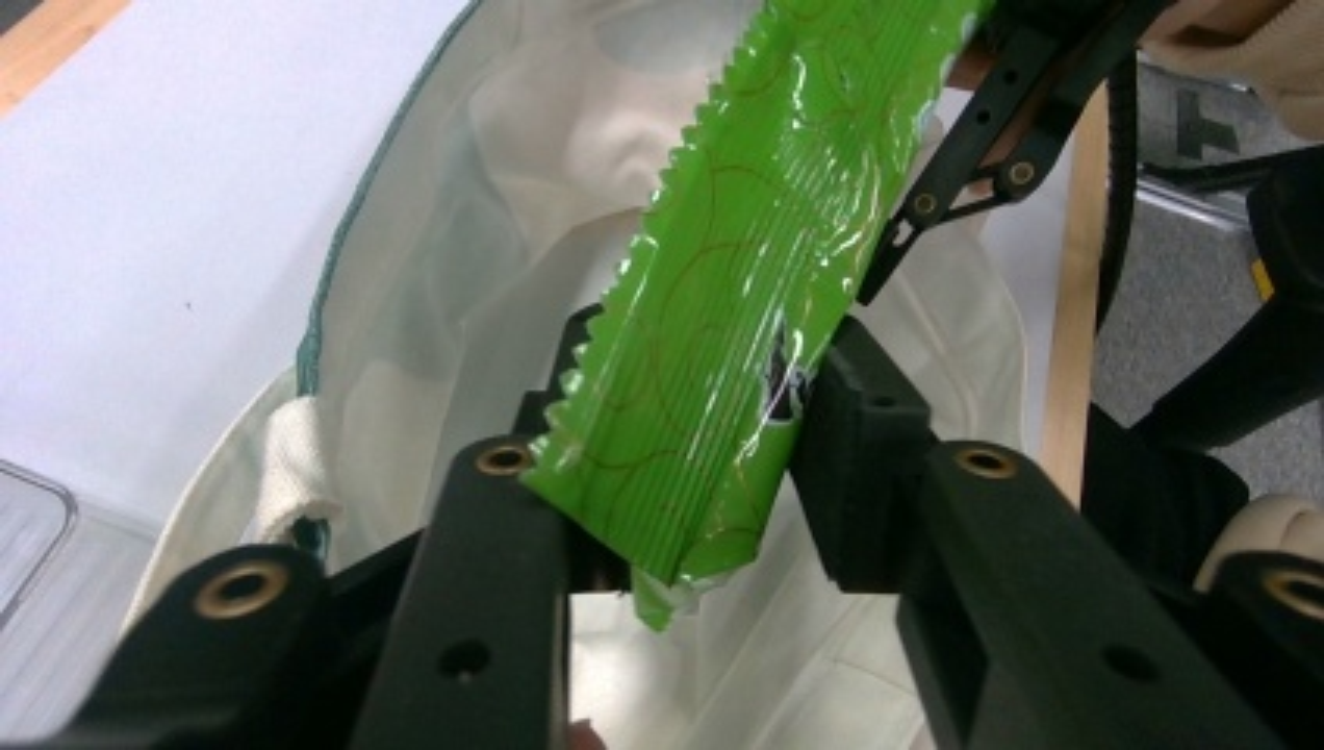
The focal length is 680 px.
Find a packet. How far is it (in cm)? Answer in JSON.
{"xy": [735, 295], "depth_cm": 8.3}
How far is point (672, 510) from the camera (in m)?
0.081
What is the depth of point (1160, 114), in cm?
132.2
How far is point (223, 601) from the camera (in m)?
0.058
